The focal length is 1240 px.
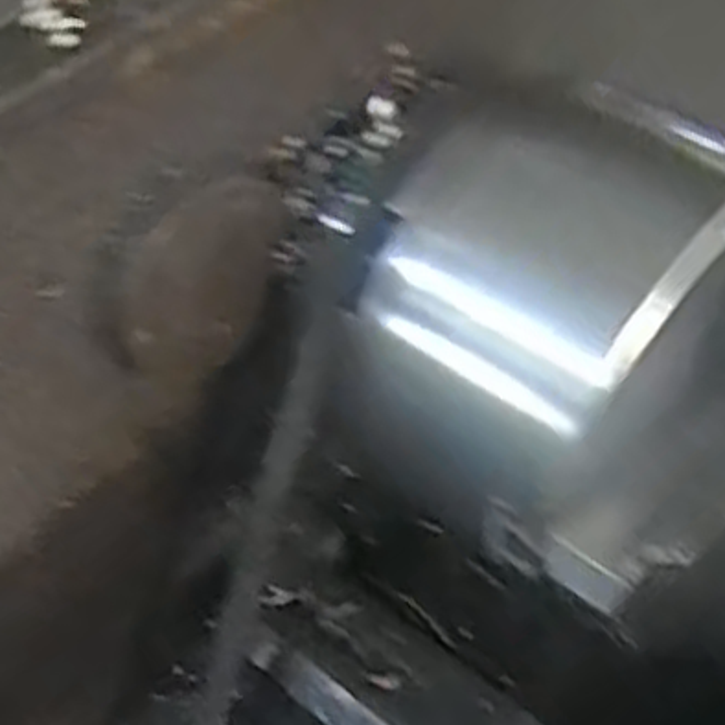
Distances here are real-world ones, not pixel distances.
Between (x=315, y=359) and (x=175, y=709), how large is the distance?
25.8cm

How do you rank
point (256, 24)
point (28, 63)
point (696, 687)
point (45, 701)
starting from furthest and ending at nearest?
point (696, 687) > point (45, 701) > point (256, 24) > point (28, 63)

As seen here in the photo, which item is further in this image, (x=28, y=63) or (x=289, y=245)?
(x=289, y=245)

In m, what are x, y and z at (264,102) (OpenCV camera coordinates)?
(-0.042, -0.108, 0.529)

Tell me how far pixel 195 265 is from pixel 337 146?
0.087 m

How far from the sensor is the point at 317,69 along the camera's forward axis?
1.792 feet

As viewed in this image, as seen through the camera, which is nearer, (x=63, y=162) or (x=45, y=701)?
(x=63, y=162)

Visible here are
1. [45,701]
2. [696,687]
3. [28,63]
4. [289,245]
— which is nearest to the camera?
[28,63]

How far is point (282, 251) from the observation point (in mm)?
549

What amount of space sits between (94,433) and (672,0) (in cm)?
39.5

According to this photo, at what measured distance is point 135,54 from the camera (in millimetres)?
465

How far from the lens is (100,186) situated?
18.98 inches

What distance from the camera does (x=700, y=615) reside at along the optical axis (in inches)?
28.60

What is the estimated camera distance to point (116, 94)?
0.467 metres

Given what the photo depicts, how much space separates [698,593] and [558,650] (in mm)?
86

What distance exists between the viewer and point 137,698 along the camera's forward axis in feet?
2.201

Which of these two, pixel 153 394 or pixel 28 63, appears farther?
pixel 153 394

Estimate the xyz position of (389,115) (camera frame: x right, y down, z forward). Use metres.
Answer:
(0.010, -0.103, 0.533)

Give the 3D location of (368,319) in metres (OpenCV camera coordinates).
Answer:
(0.002, -0.017, 0.515)

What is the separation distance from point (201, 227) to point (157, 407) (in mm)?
96

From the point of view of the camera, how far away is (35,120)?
0.441m

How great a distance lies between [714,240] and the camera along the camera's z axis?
45.9 cm

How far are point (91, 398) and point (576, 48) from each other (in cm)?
32.8
